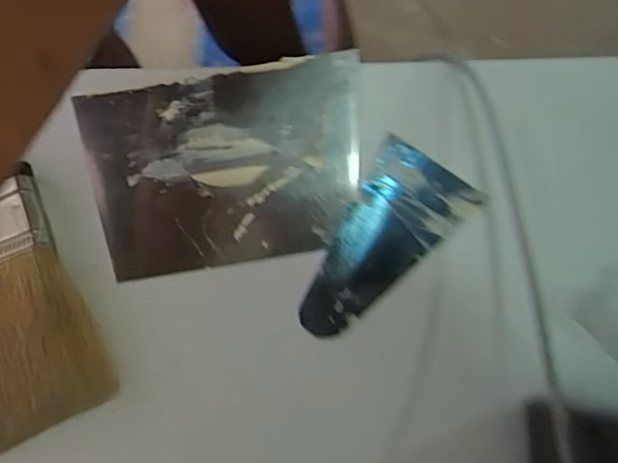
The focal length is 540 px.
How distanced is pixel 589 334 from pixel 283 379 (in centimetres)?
13.4

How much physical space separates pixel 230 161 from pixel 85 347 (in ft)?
0.348

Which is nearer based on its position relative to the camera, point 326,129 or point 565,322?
point 565,322

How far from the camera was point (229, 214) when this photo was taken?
255 millimetres

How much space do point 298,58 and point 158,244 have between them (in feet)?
0.383

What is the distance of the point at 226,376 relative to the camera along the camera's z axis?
240 mm

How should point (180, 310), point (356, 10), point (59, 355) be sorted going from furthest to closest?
1. point (356, 10)
2. point (180, 310)
3. point (59, 355)

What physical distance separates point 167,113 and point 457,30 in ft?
1.192

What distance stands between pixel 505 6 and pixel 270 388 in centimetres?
42.9

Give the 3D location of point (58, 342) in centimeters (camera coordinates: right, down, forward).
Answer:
(-10.5, 4.7, 22.7)

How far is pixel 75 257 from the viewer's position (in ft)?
0.829

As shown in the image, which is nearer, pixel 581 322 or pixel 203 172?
pixel 581 322

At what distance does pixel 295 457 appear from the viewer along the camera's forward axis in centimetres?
23.0

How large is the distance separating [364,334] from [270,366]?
44 millimetres

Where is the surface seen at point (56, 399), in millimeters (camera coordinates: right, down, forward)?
(-103, 69, 221)

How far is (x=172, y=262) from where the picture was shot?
25.3cm

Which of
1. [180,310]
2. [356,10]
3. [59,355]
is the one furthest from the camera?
[356,10]

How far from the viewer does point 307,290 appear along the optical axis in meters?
0.245

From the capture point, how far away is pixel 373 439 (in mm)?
226

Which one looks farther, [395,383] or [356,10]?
[356,10]

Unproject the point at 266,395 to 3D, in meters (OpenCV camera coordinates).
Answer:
(-0.019, 0.072, 0.237)

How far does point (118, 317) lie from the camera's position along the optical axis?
247 mm

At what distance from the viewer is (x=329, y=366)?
23.6cm
